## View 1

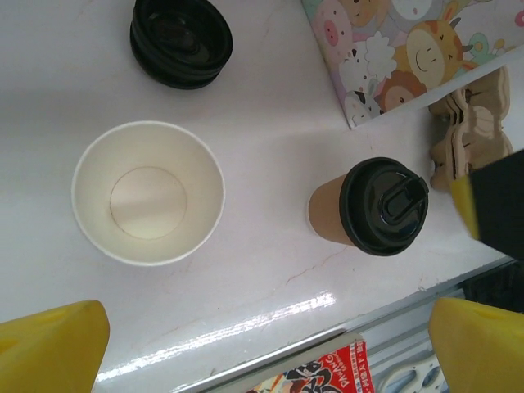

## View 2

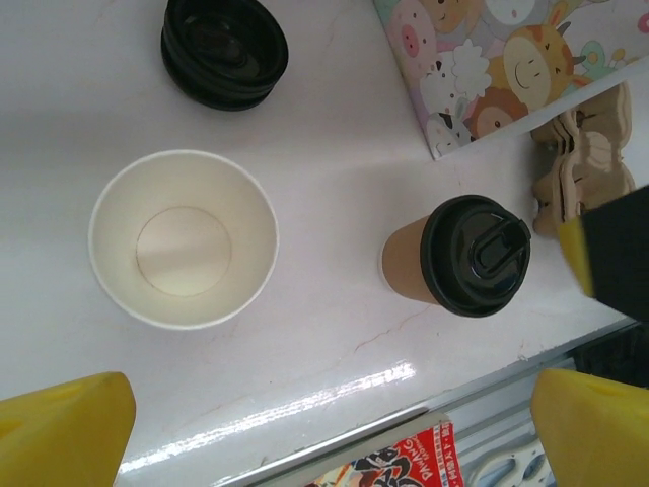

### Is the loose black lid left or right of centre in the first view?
Left

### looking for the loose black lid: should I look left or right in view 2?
Left

